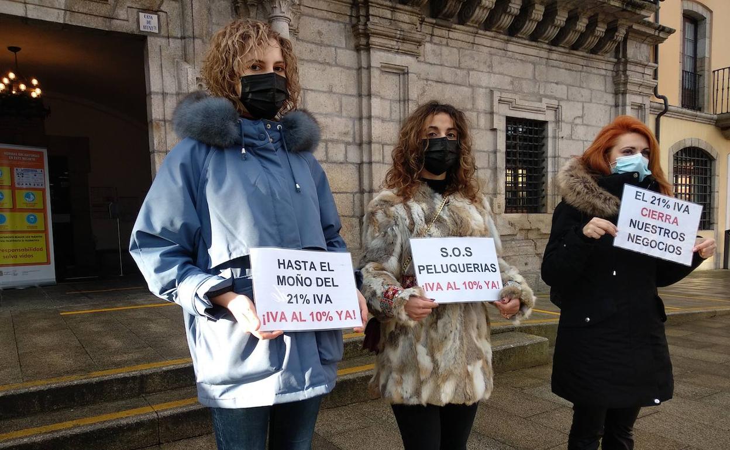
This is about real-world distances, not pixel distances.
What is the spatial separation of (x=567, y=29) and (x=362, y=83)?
4.46 m

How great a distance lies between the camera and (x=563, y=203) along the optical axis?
7.46 ft

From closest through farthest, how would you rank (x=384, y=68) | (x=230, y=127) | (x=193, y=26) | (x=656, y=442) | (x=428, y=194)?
(x=230, y=127), (x=428, y=194), (x=656, y=442), (x=193, y=26), (x=384, y=68)

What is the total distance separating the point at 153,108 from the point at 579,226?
4.86m

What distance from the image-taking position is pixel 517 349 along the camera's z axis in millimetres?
4496

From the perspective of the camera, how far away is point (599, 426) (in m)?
2.12

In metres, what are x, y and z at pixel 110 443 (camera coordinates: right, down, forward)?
(-1.53, 1.32, 2.75)

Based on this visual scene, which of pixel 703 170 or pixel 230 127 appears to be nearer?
pixel 230 127

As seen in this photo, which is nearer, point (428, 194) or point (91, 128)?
point (428, 194)

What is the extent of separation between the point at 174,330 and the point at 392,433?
2424 mm

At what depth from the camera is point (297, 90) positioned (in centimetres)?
173

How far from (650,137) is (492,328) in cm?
313

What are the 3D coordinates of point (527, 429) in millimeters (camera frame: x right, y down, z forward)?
(1169, 1476, 3283)

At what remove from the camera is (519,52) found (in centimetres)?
812

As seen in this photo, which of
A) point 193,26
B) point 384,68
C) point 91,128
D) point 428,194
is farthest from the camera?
point 91,128

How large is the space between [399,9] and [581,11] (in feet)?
12.5

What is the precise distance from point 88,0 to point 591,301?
570 centimetres

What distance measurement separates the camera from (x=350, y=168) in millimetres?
6617

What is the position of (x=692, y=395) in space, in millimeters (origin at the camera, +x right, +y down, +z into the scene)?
(2879, 1497, 4004)

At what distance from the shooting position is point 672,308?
7.02 meters

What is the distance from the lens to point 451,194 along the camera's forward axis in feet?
6.97

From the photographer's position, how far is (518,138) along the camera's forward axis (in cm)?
837
